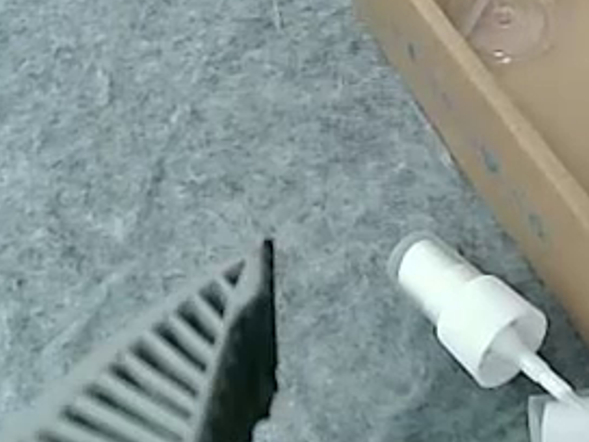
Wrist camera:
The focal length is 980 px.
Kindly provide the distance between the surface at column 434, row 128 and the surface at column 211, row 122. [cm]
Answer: 7.8 centimeters.
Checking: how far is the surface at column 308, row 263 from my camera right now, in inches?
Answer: 11.8 inches.
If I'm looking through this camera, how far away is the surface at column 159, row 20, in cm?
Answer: 36.8 centimeters.
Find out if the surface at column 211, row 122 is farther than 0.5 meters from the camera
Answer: No.
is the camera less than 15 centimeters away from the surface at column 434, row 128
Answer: No.
